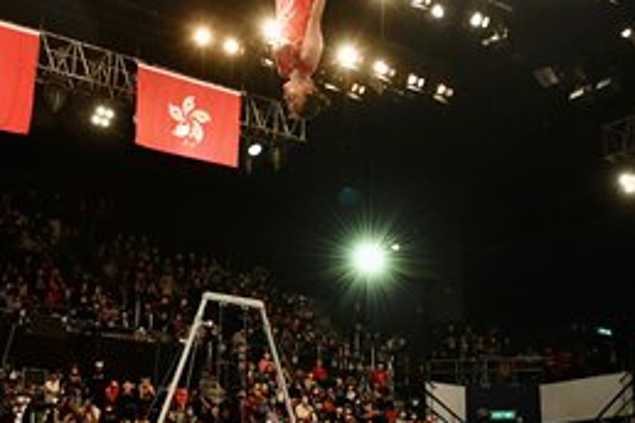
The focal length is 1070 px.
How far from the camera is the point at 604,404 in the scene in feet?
74.3

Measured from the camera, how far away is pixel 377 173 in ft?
83.0

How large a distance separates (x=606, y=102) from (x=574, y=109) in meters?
0.75

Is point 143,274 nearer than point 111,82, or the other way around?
point 111,82

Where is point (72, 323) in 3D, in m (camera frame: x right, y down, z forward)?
(-4.20, 1.93, 18.86)

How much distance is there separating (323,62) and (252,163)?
5681mm

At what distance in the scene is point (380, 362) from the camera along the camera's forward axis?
2298 cm

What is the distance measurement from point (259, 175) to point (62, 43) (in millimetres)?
6933

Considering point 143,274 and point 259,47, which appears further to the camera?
point 143,274

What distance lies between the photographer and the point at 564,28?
65.0 ft

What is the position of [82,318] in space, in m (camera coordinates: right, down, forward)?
(-4.16, 1.90, 19.46)

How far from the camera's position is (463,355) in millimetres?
24348

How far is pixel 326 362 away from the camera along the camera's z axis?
2215cm

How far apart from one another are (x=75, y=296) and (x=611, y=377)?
11198 mm

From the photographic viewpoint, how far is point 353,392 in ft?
67.3

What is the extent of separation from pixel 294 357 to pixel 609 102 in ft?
28.3

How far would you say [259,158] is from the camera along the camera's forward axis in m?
23.6

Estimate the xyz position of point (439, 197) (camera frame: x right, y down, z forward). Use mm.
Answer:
(2995, -332, 26159)

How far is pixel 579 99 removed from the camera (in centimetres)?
2229

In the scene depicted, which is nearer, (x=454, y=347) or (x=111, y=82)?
(x=111, y=82)

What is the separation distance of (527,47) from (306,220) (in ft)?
24.4
